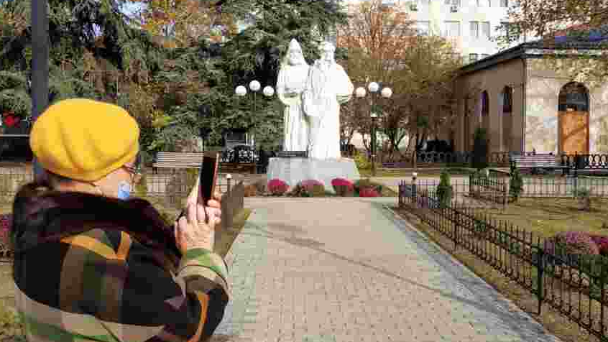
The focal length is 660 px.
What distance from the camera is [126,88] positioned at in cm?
3057

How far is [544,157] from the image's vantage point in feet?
98.1

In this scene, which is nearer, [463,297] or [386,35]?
[463,297]

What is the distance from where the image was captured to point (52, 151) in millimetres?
1883

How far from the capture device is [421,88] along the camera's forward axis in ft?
135

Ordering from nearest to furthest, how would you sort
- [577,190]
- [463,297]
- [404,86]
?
[463,297] → [577,190] → [404,86]

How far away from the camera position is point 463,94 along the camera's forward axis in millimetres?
42754

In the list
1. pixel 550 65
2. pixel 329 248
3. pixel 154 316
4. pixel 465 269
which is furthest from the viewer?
pixel 550 65

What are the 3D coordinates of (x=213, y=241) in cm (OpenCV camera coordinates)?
(-30, 24, 221)

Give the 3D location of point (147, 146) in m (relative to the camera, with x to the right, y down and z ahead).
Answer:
(-8.03, -1.24, 33.84)

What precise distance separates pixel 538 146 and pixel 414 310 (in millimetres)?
28718

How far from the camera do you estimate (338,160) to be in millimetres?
21532

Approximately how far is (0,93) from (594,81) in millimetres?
27166

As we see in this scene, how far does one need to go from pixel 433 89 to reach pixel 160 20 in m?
17.2

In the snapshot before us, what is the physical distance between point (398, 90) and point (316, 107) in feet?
61.7

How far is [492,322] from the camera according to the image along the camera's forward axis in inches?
262

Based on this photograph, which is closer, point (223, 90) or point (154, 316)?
point (154, 316)

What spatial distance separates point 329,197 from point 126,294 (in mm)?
18249

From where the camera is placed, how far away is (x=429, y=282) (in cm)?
852

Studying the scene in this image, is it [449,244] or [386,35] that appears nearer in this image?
[449,244]

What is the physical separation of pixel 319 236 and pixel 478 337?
6467mm

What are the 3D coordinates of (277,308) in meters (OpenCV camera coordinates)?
(-0.29, 1.49, 7.17)

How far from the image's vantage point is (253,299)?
7.59 metres
